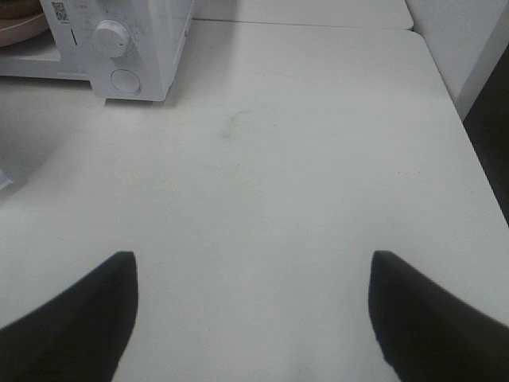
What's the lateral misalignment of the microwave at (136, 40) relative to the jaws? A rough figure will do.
13 cm to the left

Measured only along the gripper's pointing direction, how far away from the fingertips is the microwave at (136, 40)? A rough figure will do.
38 cm

